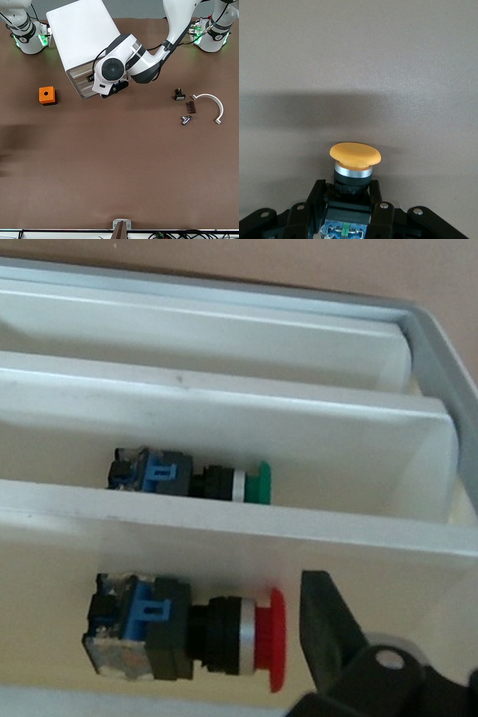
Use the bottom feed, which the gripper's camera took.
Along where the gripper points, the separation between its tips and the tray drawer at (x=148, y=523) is 2.2 cm.
